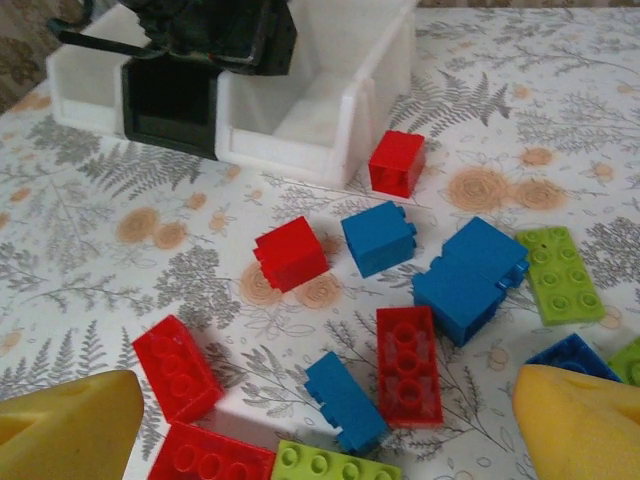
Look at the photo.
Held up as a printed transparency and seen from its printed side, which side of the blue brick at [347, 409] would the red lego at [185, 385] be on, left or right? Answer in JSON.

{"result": "left"}

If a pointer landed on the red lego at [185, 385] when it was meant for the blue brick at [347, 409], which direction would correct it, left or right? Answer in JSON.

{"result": "right"}

